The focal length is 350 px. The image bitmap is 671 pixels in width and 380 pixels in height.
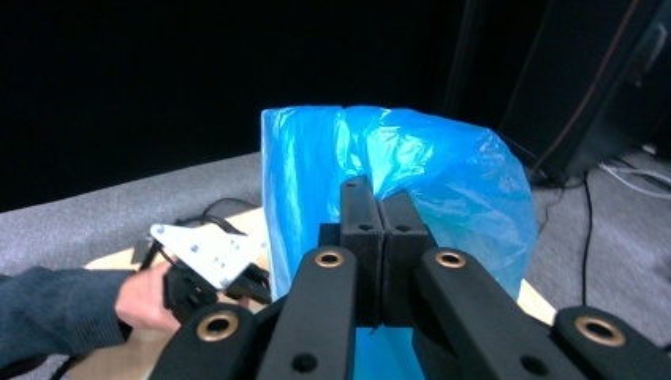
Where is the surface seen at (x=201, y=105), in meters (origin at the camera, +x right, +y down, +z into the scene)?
(-0.477, -0.303, 1.231)

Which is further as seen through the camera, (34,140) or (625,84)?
(625,84)

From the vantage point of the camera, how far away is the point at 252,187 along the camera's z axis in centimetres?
136.7

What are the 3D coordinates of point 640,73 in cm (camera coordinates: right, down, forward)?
(109.1, -41.5, 122.2)

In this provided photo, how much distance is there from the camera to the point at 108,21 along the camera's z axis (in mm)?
959

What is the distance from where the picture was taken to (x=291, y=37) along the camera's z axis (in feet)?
3.957

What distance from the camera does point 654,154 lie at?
5.693 feet

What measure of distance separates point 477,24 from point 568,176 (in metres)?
0.795

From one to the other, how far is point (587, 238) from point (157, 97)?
169.1 centimetres

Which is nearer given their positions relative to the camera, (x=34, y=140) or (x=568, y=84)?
(x=34, y=140)

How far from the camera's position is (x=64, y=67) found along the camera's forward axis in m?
0.985

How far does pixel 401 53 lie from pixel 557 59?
579mm

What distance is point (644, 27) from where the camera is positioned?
1058 millimetres

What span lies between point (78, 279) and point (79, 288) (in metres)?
0.013

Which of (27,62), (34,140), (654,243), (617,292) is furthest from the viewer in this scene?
(654,243)

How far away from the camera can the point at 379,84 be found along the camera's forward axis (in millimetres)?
1499

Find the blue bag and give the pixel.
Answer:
(442, 182)

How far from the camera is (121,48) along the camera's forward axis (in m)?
1.013
